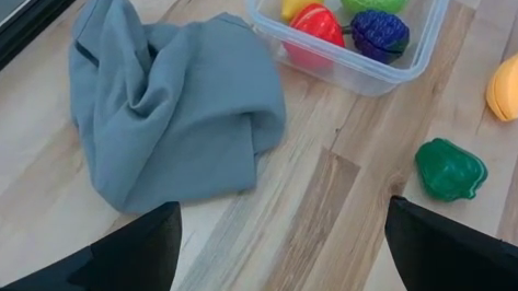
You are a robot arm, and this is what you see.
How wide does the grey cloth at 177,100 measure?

18.4 centimeters.

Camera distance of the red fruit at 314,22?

33.3 centimeters.

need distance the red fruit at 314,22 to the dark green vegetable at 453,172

18.1 centimeters.

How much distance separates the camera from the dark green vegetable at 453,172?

29.5 centimeters.

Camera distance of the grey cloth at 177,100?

28.6 centimeters.

